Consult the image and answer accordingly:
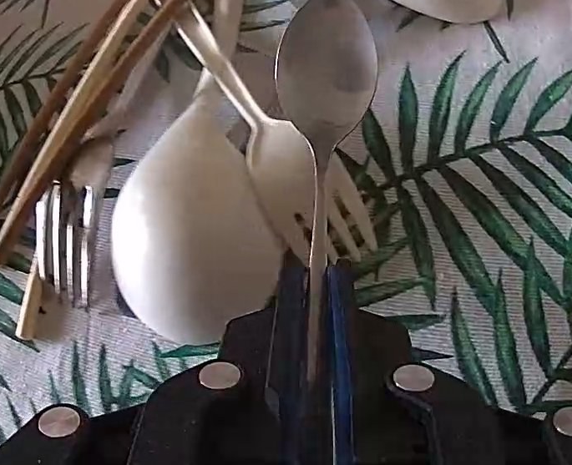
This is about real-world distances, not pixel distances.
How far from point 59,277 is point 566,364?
6.21 inches

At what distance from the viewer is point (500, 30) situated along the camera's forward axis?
168 millimetres

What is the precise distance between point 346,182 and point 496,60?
0.241 feet

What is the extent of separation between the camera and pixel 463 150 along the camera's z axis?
0.508ft

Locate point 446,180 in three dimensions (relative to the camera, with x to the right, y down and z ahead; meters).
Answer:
(0.049, -0.015, 0.152)

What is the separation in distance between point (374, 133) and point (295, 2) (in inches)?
2.68

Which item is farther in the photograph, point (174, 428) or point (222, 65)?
point (222, 65)

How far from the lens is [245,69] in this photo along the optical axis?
181 millimetres

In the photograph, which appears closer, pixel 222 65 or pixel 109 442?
pixel 109 442

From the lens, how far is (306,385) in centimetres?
9.0

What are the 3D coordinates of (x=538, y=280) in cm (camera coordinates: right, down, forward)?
(7.2, 1.6, 13.7)

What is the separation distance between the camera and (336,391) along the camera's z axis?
87 millimetres

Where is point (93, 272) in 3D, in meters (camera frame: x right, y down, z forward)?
(-0.064, 0.015, 0.162)

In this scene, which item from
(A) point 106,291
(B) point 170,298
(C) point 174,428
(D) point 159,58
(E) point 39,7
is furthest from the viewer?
(E) point 39,7

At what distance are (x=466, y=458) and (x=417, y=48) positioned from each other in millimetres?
146

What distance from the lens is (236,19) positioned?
190 millimetres

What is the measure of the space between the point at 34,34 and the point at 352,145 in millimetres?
166

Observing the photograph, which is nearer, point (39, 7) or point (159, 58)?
point (159, 58)

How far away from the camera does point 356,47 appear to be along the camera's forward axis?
6.04 inches

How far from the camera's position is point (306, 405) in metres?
0.085

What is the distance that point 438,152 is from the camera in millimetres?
156

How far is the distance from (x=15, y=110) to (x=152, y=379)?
0.132 m

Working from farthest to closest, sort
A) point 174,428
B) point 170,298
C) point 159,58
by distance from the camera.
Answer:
1. point 159,58
2. point 170,298
3. point 174,428
